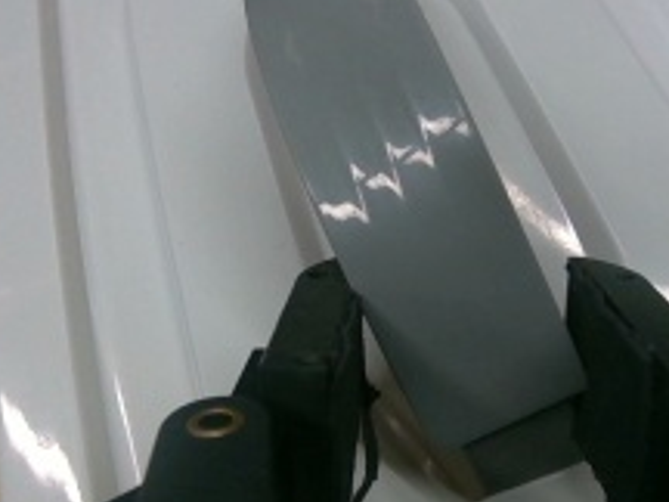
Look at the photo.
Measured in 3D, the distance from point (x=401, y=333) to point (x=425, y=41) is 2 in.
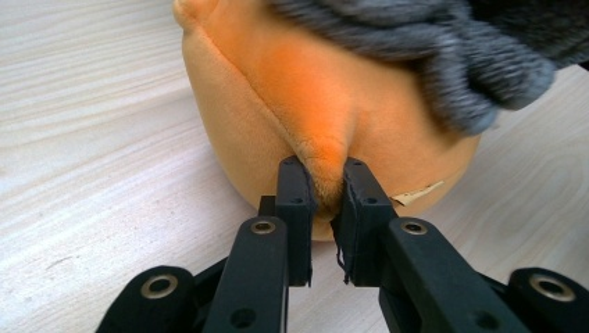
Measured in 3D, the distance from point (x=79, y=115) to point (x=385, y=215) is 7 in.
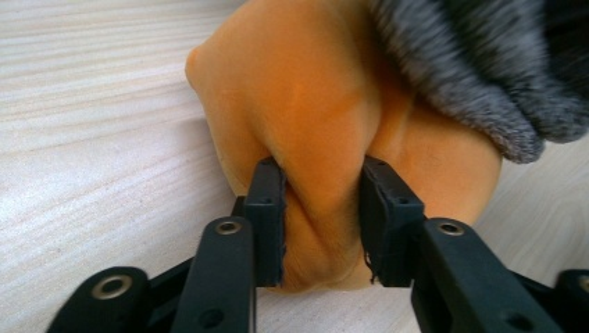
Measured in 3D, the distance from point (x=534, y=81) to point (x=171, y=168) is 6 in.
